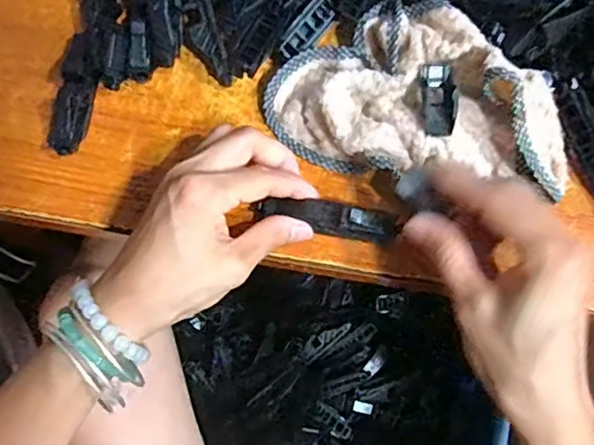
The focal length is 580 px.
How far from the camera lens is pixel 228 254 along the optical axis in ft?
0.97

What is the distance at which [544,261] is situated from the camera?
0.25 meters

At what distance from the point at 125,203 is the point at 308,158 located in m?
0.11

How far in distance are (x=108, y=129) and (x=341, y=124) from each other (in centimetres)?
14.1

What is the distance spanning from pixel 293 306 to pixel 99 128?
37.4cm

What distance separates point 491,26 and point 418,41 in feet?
0.14

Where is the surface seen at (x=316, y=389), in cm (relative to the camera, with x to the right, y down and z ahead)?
(2.1, 17.5, 61.0)

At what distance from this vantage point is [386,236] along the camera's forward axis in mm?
331

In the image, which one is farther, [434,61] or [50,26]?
[50,26]

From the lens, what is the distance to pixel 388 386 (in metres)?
0.62

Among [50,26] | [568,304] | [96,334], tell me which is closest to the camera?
[568,304]

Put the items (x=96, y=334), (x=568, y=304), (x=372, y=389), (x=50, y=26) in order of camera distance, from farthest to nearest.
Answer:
(x=372, y=389) > (x=50, y=26) > (x=96, y=334) > (x=568, y=304)

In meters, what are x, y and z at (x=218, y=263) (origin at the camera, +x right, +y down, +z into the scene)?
(-0.039, 0.020, 0.292)

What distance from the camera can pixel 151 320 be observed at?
288 mm

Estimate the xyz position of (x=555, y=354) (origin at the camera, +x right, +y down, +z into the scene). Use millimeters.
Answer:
(113, 58, 254)

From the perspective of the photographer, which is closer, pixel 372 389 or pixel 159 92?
pixel 159 92

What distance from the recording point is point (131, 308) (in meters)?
0.28

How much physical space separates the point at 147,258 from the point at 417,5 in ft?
0.69

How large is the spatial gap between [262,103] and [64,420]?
0.21 meters

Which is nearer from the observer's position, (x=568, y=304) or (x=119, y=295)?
(x=568, y=304)

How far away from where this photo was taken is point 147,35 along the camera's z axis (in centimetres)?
34.8

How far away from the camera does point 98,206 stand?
1.125 feet

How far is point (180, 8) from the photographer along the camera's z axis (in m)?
0.35
